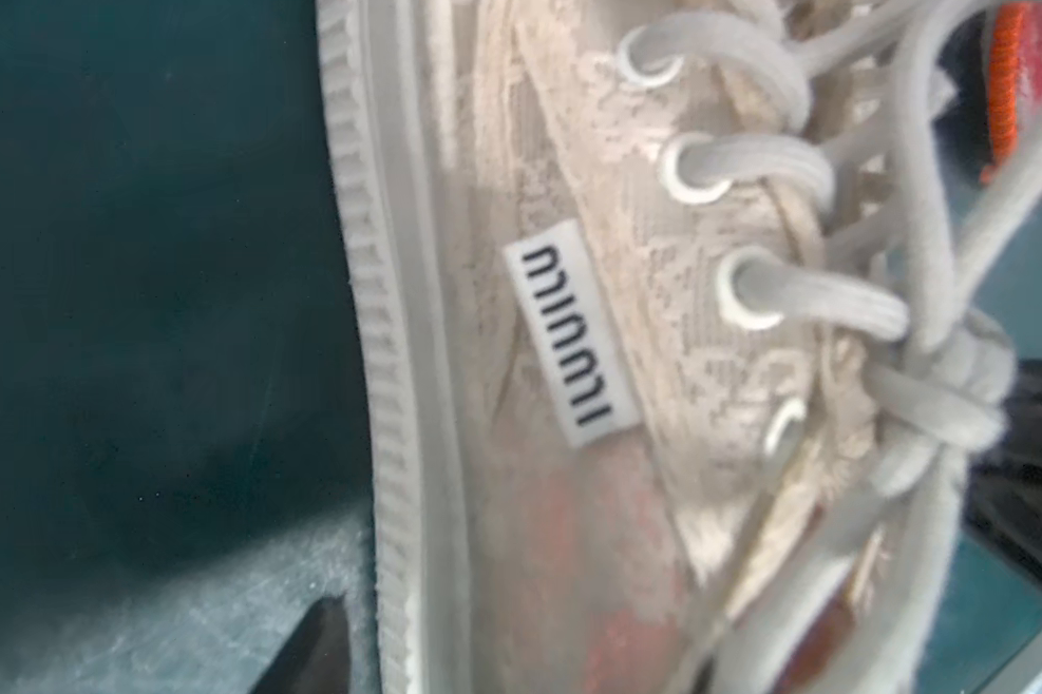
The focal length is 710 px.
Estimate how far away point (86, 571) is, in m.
0.118
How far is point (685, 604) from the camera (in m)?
0.075
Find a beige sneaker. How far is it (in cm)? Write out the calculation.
Position in the image: (608, 22)
Edge pixels: (349, 265), (988, 265)
Span in pixels = 988 − 349 = 639 px
True span ≈ 8.7 cm
Depth = focal length × true span ÷ span in pixels = 710 × 8.7 ÷ 639 = 9.7 cm
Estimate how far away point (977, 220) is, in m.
0.084
